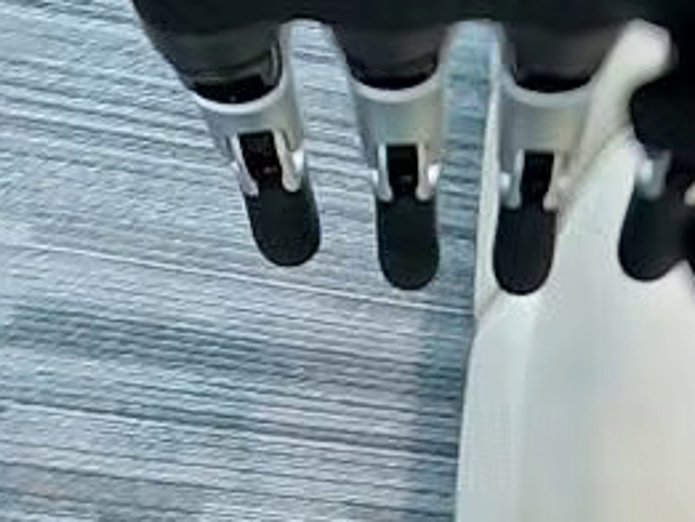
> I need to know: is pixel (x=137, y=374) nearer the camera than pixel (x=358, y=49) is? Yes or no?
No.
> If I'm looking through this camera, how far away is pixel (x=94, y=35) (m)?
About 0.745 m from the camera.
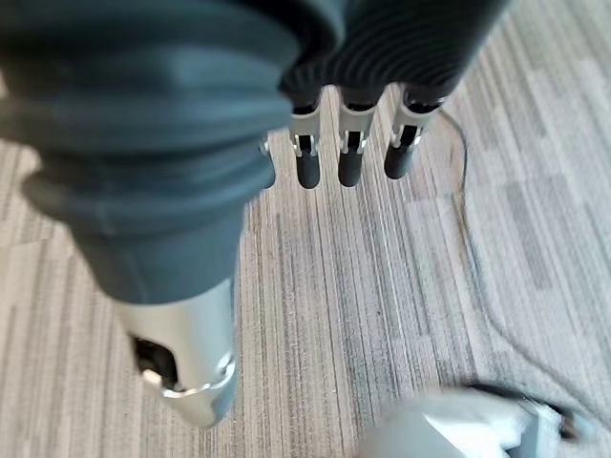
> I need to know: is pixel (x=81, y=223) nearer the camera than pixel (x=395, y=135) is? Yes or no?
Yes.
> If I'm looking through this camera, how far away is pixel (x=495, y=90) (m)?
About 0.674 m from the camera.
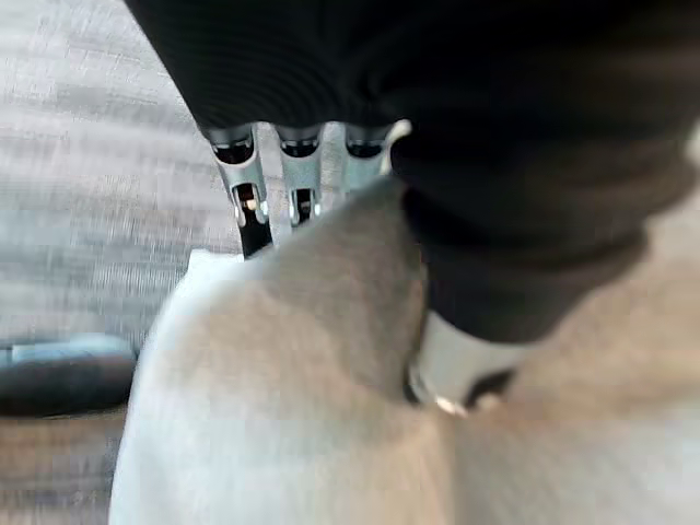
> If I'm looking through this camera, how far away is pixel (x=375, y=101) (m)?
About 0.065 m from the camera.
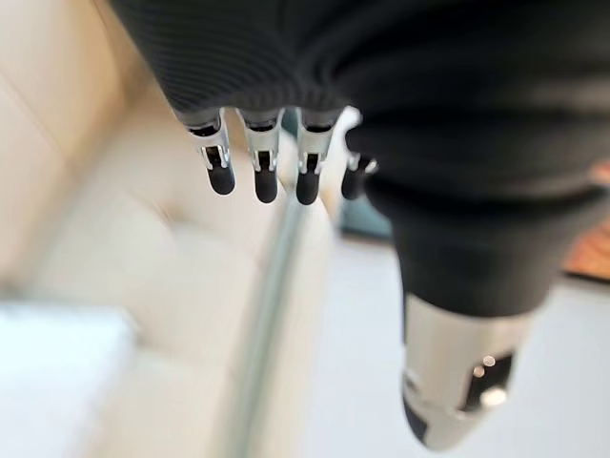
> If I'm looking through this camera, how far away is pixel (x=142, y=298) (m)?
About 0.427 m from the camera.
